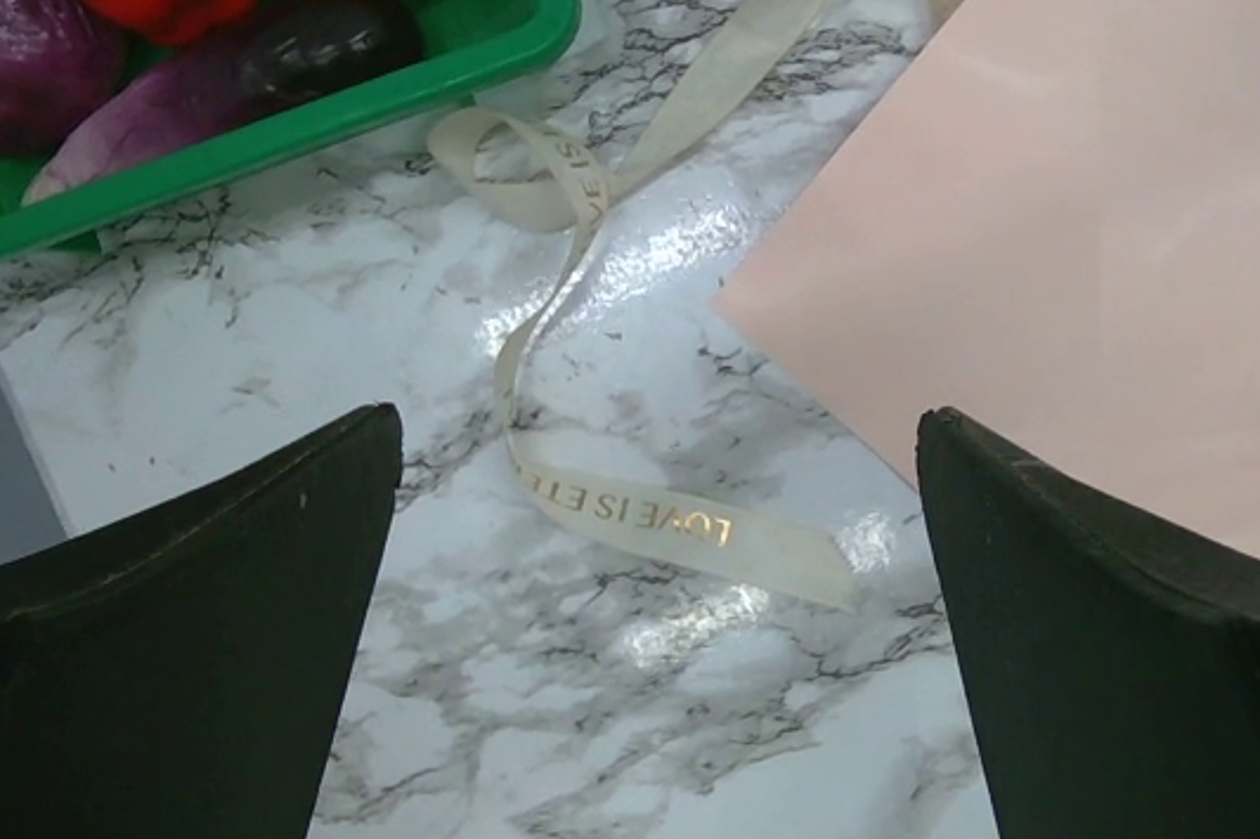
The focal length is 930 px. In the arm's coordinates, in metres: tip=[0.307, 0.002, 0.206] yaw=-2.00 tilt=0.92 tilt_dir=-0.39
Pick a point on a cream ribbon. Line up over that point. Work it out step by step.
Cream ribbon: at (658, 523)
Going straight down, the gripper lands at: (701, 384)
Gap right in the picture ≈ -0.015 m
Gap up in the picture ≈ -0.051 m
Picture right, in the arm's axes = (cos(yaw), sin(yaw)) = (cos(-2.00), sin(-2.00)) = (-0.416, -0.909)
Picture up, in the arm's axes = (-sin(yaw), cos(yaw)) = (0.909, -0.416)
Move = gap right × picture right + gap up × picture up = -0.015 × (-0.416, -0.909) + (-0.051) × (0.909, -0.416) = (-0.040, 0.035) m
Target = tip + move = (0.307, 0.002) + (-0.040, 0.035) = (0.267, 0.037) m
Distance to move = √((-0.040)² + 0.035²) = 0.053 m
Lined up before moving (within 0.02 m)? 0.053 ≥ 0.02, so no
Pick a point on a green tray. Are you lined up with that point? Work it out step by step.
Green tray: at (495, 10)
Going straight down, the gripper lands at: (701, 384)
Gap right in the picture ≈ -0.074 m
Gap up in the picture ≈ 0.135 m
Picture right, in the arm's axes = (cos(yaw), sin(yaw)) = (cos(-2.00), sin(-2.00)) = (-0.416, -0.909)
Picture up, in the arm's axes = (-sin(yaw), cos(yaw)) = (0.909, -0.416)
Move = gap right × picture right + gap up × picture up = -0.074 × (-0.416, -0.909) + 0.135 × (0.909, -0.416) = (0.153, 0.011) m
Target = tip + move = (0.307, 0.002) + (0.153, 0.011) = (0.460, 0.013) m
Distance to move = √(0.153² + 0.011²) = 0.153 m
Lined up (within 0.02 m)? 0.153 ≥ 0.02, so no
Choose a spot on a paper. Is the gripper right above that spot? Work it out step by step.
Paper: at (1131, 228)
Going straight down, the gripper lands at: (701, 384)
Gap right in the picture ≈ 0.155 m
Gap up in the picture ≈ 0.057 m
Picture right, in the arm's axes = (cos(yaw), sin(yaw)) = (cos(-2.00), sin(-2.00)) = (-0.416, -0.909)
Picture up, in the arm's axes = (-sin(yaw), cos(yaw)) = (0.909, -0.416)
Move = gap right × picture right + gap up × picture up = 0.155 × (-0.416, -0.909) + 0.057 × (0.909, -0.416) = (-0.013, -0.165) m
Target = tip + move = (0.307, 0.002) + (-0.013, -0.165) = (0.294, -0.163) m
Distance to move = √((-0.013)² + (-0.165)²) = 0.166 m
Lined up (within 0.02 m)? 0.166 ≥ 0.02, so no
